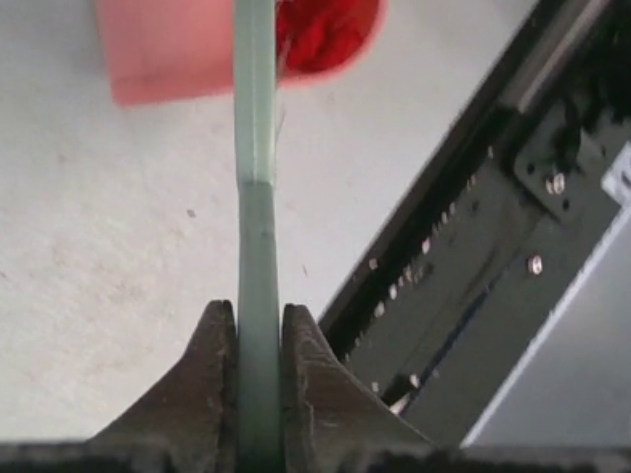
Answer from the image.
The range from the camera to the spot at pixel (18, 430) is 334 millimeters.
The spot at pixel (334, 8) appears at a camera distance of 302 millimeters.
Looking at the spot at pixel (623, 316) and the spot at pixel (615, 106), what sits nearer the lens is the spot at pixel (615, 106).
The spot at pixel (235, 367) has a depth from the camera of 101 millimeters.
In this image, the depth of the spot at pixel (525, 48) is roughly 414 millimeters.
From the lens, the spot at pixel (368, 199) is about 388 millimeters away.
